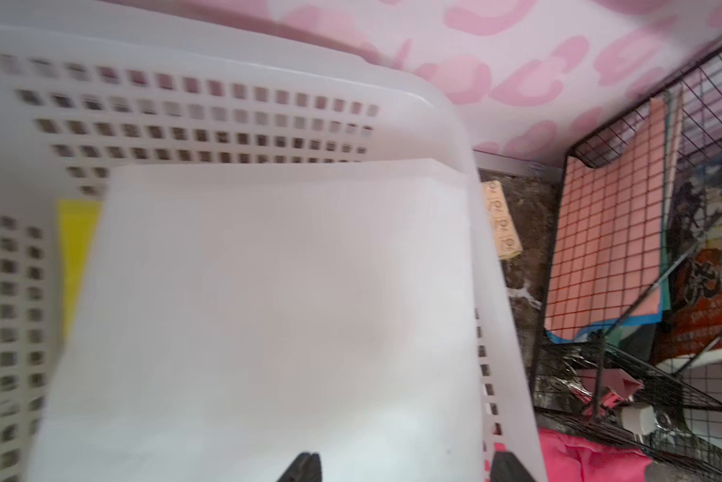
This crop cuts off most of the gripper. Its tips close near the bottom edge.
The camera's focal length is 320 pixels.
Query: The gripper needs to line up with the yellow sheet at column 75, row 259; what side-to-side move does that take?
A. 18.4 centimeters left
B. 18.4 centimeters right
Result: A
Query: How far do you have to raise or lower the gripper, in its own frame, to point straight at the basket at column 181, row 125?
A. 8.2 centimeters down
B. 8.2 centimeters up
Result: B
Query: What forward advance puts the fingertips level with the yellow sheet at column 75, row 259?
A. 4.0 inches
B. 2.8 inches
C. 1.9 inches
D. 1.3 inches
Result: A
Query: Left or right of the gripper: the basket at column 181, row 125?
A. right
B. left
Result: B
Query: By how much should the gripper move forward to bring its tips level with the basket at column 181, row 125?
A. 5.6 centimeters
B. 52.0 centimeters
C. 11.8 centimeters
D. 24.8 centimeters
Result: C
